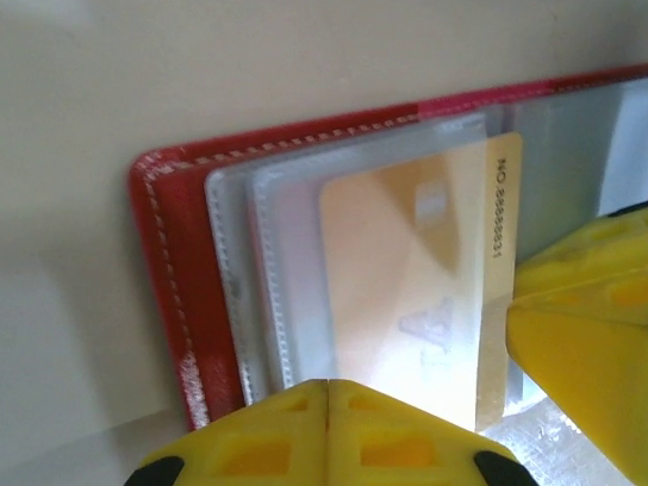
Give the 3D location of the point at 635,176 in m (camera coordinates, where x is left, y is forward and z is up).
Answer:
(-0.093, 0.139, 0.020)

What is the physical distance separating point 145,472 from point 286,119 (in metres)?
0.06

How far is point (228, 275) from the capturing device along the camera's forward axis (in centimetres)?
8.2

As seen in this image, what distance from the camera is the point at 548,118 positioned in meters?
0.12

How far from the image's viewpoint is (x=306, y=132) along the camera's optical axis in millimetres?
89

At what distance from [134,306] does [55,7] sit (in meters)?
0.05

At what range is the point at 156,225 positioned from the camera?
0.08 metres

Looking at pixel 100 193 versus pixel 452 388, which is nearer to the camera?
pixel 100 193

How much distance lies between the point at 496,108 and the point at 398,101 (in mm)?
26

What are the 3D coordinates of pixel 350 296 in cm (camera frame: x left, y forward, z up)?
(-0.5, 9.2, -1.0)

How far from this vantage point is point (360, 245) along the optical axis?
0.295 feet

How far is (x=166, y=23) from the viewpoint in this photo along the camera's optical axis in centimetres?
7.2

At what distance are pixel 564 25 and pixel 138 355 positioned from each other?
124mm

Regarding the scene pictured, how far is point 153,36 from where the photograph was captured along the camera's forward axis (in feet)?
0.23

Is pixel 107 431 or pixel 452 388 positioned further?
pixel 452 388

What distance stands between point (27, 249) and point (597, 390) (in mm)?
106

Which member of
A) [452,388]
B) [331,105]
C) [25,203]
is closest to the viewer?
[25,203]

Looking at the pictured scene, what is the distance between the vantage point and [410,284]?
0.327 ft

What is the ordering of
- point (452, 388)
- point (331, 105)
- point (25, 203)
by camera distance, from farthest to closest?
point (452, 388), point (331, 105), point (25, 203)

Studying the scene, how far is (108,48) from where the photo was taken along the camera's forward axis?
69 mm

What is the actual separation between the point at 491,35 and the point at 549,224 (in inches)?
2.05

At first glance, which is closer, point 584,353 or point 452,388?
point 584,353

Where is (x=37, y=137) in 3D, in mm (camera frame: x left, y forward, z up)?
(43, 68, 16)
